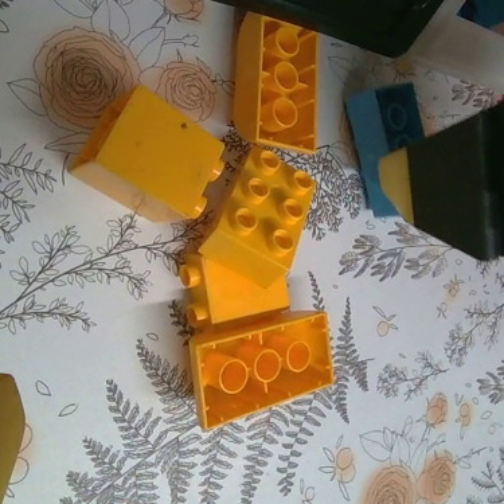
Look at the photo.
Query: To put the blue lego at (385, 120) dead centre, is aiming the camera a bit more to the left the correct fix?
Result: no
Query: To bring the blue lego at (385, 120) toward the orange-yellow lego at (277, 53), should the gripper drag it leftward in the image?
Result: yes
